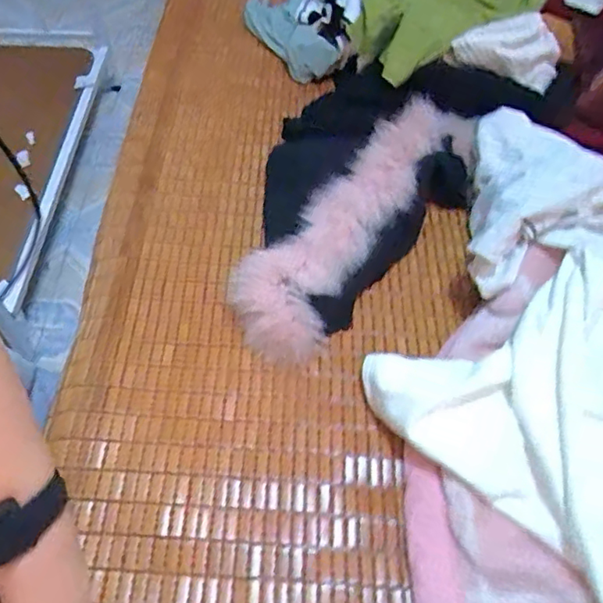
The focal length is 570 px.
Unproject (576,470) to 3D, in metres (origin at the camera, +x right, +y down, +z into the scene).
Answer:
(0.284, 0.175, 0.623)

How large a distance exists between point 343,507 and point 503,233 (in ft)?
1.214

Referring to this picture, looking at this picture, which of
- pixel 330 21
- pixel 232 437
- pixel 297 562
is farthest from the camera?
pixel 330 21

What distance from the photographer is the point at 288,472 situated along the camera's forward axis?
65.0 centimetres

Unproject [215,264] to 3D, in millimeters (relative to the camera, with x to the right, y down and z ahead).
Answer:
(-122, -53, 810)

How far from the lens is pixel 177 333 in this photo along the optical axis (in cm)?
74.0

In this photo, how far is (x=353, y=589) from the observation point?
0.592 metres

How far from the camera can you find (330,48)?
1029mm

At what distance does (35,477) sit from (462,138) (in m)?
0.782

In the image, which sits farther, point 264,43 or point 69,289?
point 69,289

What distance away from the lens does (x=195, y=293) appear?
776mm

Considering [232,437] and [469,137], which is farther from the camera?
[469,137]

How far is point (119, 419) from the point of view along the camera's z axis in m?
0.662

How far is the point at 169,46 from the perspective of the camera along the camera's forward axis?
3.910 feet

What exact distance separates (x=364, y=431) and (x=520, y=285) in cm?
26.1

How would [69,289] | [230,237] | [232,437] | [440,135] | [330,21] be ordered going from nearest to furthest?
[232,437], [230,237], [440,135], [330,21], [69,289]

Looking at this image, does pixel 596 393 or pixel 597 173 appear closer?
pixel 596 393

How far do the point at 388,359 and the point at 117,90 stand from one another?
1.523 m

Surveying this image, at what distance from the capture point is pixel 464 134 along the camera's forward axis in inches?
35.37

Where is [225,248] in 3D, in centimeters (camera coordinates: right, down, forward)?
(-11.1, -7.7, 82.5)

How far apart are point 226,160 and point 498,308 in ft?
1.640

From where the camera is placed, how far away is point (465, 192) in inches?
34.92

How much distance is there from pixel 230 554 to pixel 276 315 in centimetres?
26.1
